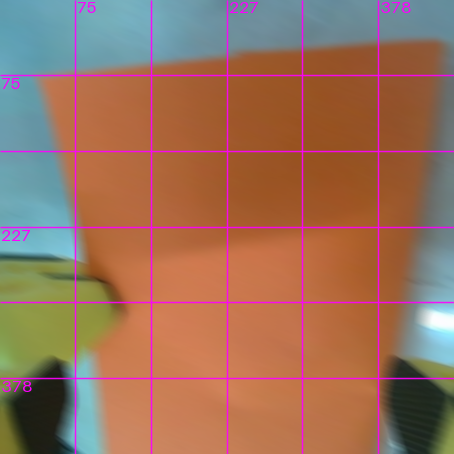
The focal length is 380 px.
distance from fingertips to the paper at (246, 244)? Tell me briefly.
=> The Euclidean distance from the gripper fingertips to the paper at (246, 244) is 4 cm.
